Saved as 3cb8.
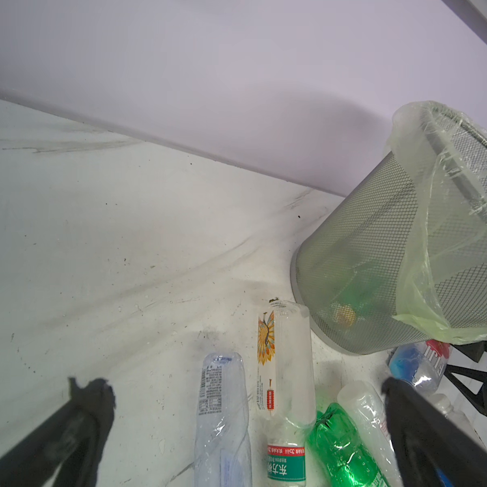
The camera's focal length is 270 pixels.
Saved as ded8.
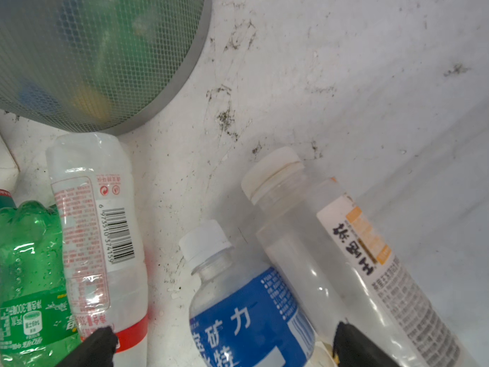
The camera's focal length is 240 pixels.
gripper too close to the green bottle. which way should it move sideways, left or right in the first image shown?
left

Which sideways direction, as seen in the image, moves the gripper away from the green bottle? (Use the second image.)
right

